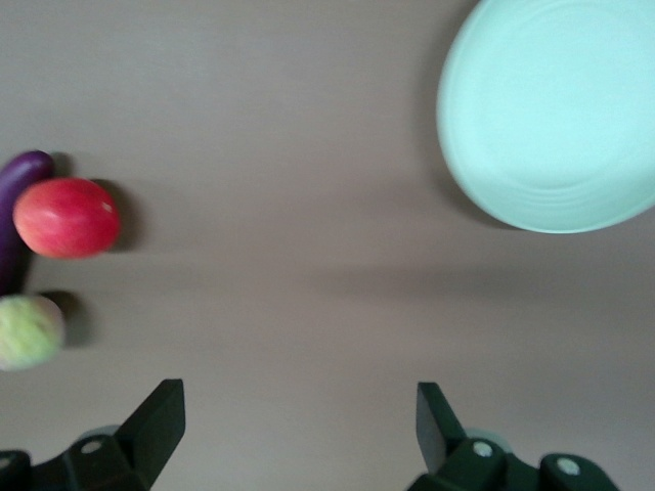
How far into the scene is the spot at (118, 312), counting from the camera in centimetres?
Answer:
43.7cm from the camera.
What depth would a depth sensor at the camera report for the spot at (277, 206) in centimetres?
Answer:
Close to 39.0cm.
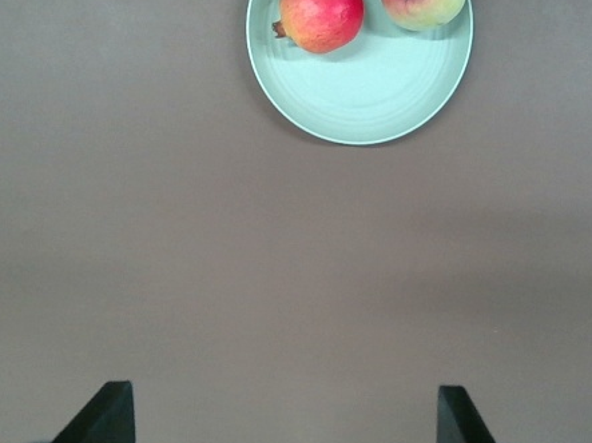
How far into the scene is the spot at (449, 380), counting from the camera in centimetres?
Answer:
60.4cm from the camera.
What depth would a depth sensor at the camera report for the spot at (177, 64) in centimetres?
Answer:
Close to 54.8cm.
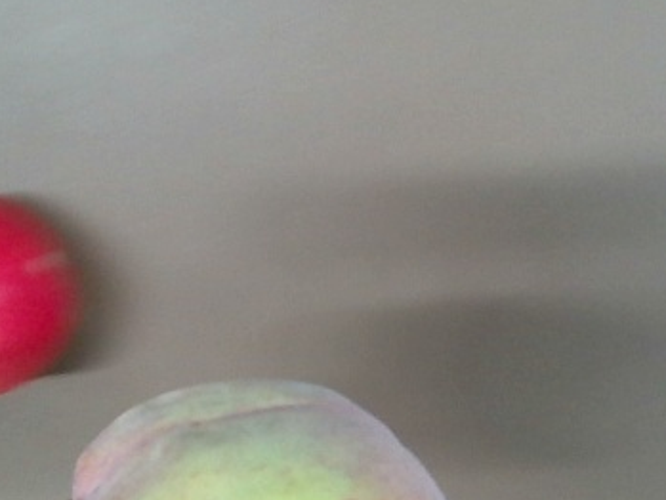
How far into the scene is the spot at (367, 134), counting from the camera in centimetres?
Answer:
29.5cm from the camera.
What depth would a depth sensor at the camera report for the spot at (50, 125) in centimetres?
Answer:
Close to 29.5cm.
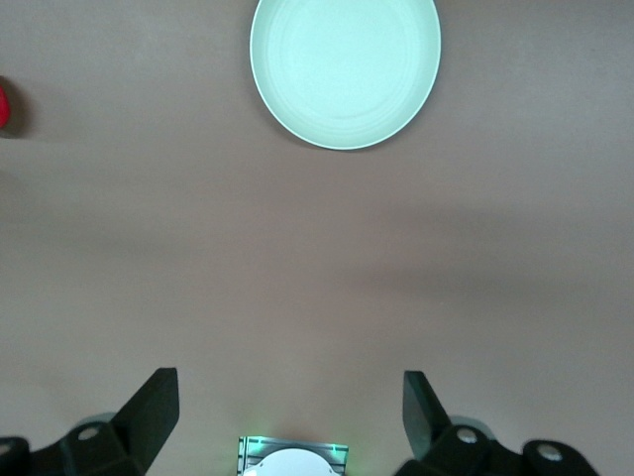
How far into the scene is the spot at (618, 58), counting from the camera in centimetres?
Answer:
47.1cm from the camera.
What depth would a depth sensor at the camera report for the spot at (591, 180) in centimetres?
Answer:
Close to 51.5cm.
